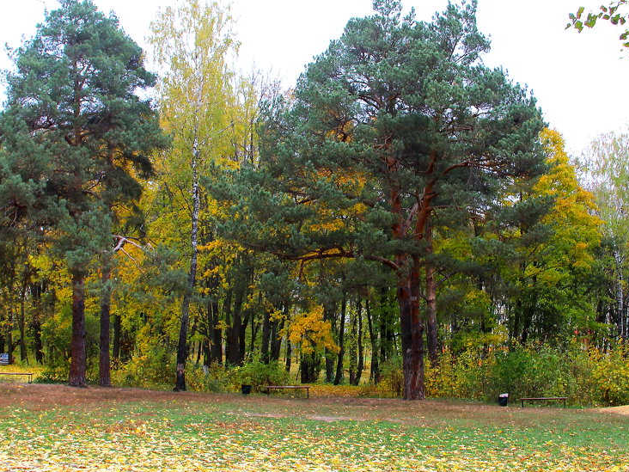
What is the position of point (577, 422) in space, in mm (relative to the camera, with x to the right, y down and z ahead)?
(5799, 4115, 14717)

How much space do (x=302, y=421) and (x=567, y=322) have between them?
17.7 metres

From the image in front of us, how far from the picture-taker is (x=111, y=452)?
8406 millimetres

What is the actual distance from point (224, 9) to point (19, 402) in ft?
45.0

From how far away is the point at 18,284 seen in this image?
2786 centimetres

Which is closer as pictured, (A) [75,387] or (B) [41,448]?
(B) [41,448]

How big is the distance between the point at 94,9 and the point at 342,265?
1134 centimetres

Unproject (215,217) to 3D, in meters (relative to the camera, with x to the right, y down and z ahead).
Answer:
(-3.44, -0.66, 23.31)

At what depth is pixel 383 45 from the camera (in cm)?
2057

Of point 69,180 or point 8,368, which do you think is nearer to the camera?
point 69,180

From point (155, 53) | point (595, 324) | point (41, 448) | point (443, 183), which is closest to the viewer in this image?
point (41, 448)

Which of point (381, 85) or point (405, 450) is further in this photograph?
point (381, 85)

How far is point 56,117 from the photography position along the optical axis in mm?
19902

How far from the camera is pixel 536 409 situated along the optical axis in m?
18.5

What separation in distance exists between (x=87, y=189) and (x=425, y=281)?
452 inches

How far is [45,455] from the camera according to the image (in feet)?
26.3

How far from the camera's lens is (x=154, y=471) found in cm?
708

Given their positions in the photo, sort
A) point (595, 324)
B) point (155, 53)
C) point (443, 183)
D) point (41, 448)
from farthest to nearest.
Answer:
point (595, 324), point (155, 53), point (443, 183), point (41, 448)

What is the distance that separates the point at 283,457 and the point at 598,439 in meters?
6.06

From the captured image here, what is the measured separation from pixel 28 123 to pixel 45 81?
1.35 m

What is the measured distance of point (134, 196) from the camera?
21.8 m

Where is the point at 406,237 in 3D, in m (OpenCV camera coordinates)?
(2.65, 0.05, 19.15)

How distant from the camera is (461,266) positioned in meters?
19.4
